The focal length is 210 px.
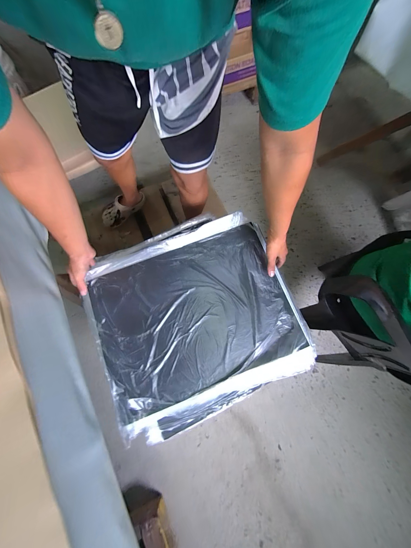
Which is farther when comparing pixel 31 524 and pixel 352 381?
pixel 352 381

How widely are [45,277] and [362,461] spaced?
4.764ft

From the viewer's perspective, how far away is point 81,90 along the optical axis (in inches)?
17.42

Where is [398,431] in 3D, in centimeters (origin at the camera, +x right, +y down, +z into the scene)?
(89.7, 73.2, 97.3)

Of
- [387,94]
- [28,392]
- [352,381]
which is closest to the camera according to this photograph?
[28,392]

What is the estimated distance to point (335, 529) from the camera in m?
0.89

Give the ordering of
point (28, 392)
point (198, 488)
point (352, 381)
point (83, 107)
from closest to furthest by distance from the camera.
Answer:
point (28, 392) < point (83, 107) < point (198, 488) < point (352, 381)

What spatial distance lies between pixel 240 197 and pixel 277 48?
3.784 feet

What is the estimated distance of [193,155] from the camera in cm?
50.6

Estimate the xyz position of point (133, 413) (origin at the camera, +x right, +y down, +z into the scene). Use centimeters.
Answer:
(-17.1, 32.9, 49.5)

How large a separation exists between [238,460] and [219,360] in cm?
77.8

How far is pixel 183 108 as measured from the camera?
0.45 m

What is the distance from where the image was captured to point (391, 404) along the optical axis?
100.4 cm

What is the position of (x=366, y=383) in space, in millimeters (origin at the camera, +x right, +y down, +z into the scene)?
(795, 540, 1036)

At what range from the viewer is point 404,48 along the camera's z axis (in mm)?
723

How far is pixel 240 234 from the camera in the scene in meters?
0.61

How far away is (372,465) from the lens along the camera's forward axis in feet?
3.11

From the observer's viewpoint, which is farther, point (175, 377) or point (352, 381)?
point (352, 381)

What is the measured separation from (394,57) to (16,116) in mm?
1210

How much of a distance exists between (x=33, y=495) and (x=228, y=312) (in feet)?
1.68

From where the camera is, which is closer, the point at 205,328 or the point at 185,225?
the point at 205,328

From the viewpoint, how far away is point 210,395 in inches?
20.09

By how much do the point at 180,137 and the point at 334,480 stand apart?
1.47 m
